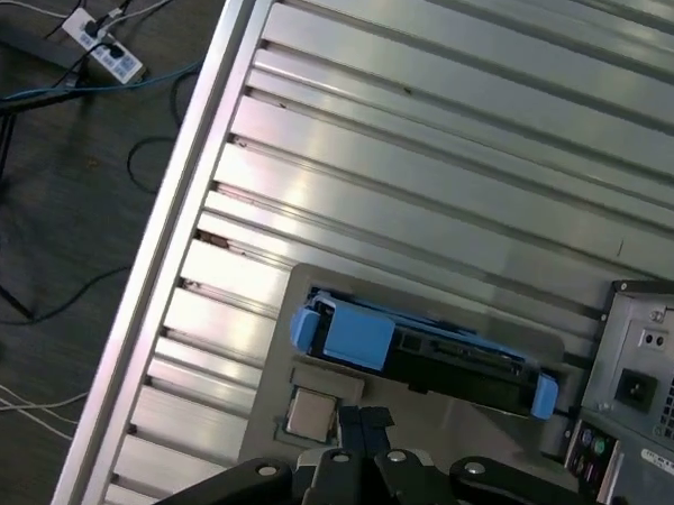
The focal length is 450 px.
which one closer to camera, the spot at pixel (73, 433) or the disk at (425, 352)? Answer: The disk at (425, 352) is closest.
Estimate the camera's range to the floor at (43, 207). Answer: 117.5 centimeters, roughly.
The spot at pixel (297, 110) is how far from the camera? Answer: Close to 35.7 centimeters.
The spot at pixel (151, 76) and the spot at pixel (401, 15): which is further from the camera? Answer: The spot at pixel (151, 76), I'd say.
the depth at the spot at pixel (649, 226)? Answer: The depth is 35.3 centimeters.
